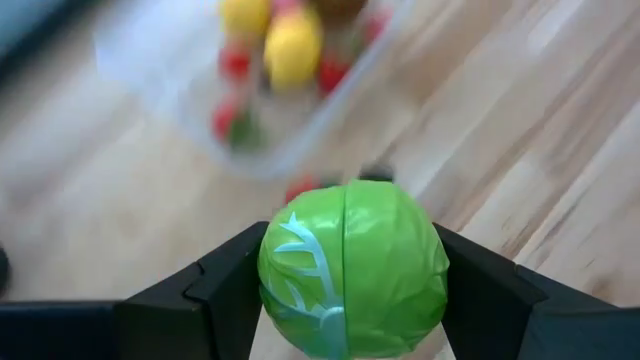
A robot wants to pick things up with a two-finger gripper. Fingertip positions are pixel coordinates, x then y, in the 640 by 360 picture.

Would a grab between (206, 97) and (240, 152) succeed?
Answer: Yes

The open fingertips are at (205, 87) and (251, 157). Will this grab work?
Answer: Yes

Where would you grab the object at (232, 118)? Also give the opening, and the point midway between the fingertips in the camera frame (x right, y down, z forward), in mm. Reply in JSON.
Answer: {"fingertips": [[197, 151], [265, 101]], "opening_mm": 67, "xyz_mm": [-73, -46, 259]}

